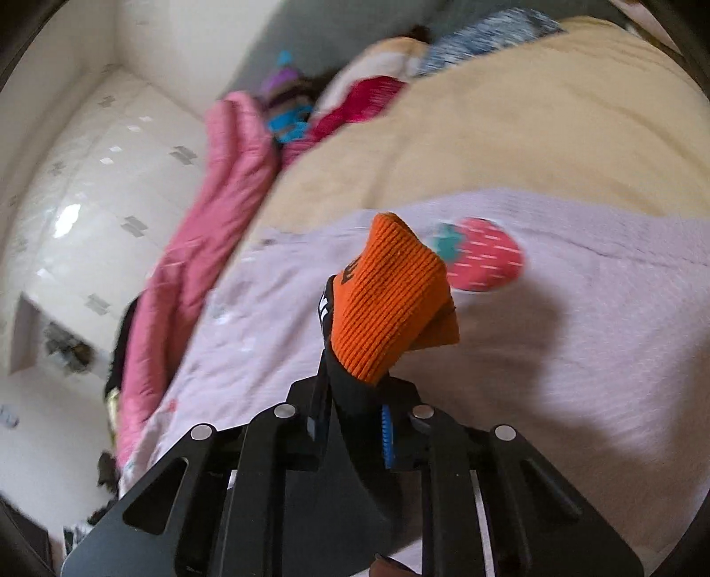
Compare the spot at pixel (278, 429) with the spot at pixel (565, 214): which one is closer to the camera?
the spot at pixel (278, 429)

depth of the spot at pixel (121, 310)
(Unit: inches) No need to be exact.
72 in

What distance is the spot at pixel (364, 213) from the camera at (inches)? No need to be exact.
12 in

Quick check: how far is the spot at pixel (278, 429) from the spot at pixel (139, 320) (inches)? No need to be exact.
36 in

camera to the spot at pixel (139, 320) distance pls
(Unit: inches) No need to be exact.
27 in

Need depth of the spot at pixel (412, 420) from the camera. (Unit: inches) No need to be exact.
3 in

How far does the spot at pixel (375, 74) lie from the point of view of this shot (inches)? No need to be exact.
21 in

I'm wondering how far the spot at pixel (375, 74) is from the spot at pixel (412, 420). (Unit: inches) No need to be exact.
29 in

